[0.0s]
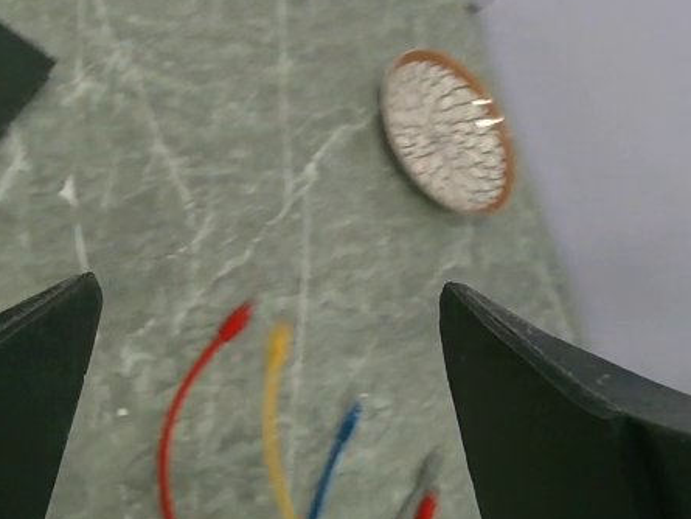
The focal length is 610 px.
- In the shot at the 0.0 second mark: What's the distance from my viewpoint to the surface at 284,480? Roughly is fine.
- Roughly 19 inches.
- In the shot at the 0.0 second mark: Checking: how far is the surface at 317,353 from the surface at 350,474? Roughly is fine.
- They're about 4 inches apart.
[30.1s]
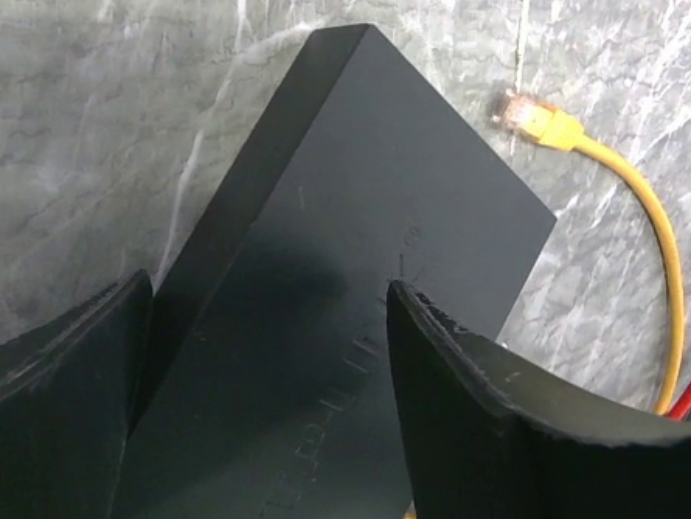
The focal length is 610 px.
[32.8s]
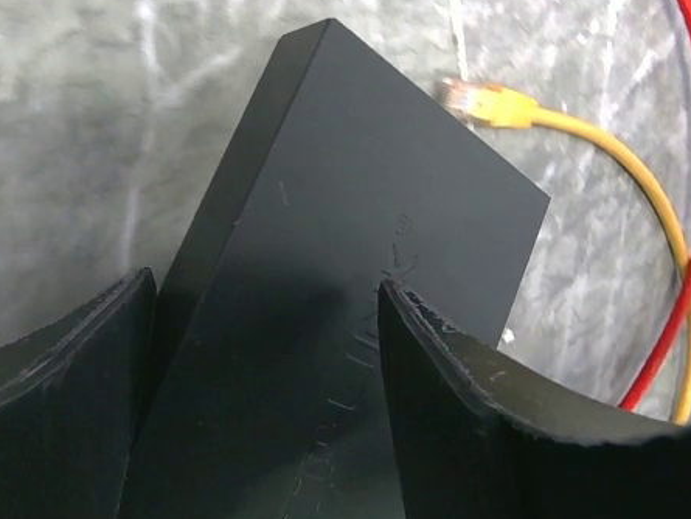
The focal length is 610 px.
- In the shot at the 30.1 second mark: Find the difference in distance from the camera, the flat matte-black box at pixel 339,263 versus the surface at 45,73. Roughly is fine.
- Around 1 inch, I think.
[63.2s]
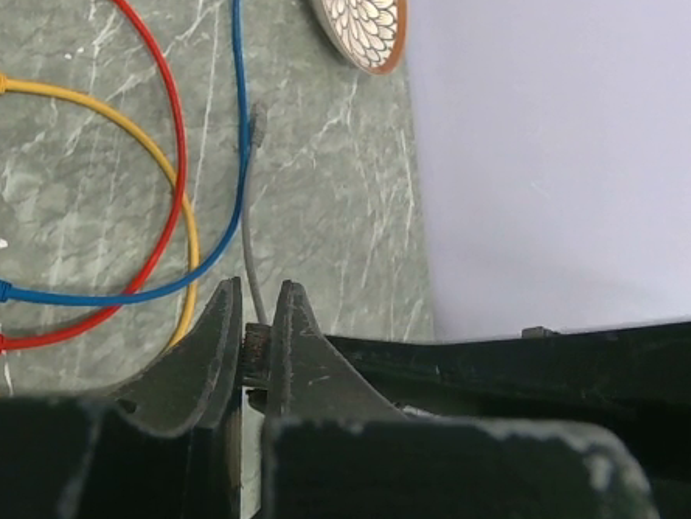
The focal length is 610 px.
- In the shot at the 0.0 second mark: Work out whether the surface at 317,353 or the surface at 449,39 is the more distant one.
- The surface at 449,39 is farther.
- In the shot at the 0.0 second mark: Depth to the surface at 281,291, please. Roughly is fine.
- 21 inches, roughly.
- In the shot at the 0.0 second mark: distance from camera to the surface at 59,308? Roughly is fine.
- Roughly 5 inches.
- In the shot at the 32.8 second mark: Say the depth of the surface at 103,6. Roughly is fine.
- Somewhere near 5 inches.
